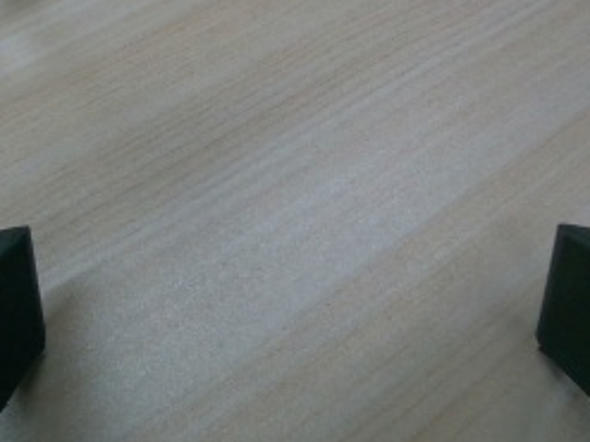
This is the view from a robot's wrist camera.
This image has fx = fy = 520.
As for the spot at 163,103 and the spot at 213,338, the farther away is the spot at 163,103.
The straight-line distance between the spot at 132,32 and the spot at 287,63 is 1.7 inches.
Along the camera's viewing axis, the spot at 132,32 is 5.3 inches out.
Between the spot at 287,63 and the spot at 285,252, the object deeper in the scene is the spot at 287,63.
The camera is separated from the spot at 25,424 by 3.6 inches.
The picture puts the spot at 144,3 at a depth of 5.5 inches.
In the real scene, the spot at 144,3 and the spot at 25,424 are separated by 4.3 inches, point to point.
